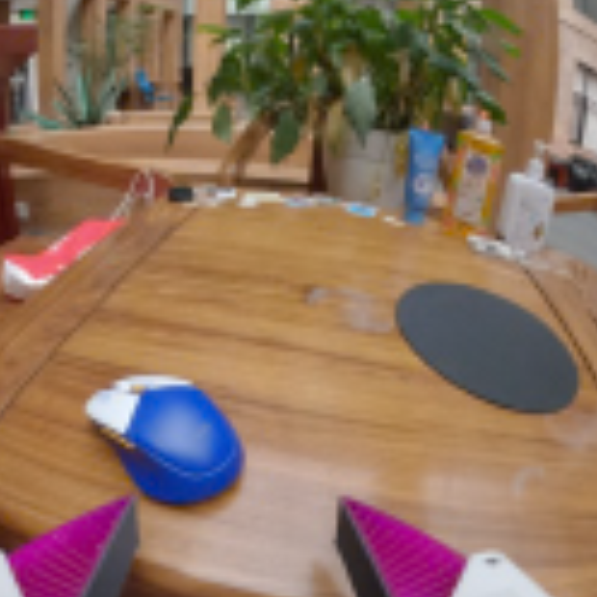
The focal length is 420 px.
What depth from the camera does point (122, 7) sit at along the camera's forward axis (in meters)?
5.093

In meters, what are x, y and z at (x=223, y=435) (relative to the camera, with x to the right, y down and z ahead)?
(-0.041, 0.076, 0.223)

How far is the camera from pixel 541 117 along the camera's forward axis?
1.436 meters

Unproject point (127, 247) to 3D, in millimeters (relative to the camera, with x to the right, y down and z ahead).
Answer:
(-205, -66, 482)

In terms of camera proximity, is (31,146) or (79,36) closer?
(31,146)

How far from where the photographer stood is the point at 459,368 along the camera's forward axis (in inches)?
13.54

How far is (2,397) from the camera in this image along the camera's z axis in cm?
24.5

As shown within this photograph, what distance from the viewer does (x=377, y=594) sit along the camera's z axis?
93mm

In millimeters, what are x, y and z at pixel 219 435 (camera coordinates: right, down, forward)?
(-43, 75, 221)

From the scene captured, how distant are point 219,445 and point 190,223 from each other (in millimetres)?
410

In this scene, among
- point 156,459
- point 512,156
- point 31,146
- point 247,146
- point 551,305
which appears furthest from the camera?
point 512,156

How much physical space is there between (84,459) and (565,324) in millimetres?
533

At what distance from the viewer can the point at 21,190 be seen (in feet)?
6.006

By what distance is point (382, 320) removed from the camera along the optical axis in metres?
0.401

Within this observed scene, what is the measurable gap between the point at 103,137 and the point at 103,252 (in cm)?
200.4

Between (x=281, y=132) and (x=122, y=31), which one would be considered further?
(x=122, y=31)

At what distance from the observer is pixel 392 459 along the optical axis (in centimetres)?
25.4

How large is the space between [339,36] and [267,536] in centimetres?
107.3

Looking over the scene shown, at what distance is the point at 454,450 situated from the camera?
0.266m

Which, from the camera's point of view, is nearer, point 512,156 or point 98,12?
point 512,156

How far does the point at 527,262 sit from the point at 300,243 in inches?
14.73

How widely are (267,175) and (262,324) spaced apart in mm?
1414

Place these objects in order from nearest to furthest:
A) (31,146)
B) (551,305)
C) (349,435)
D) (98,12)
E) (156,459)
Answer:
(156,459)
(349,435)
(551,305)
(31,146)
(98,12)
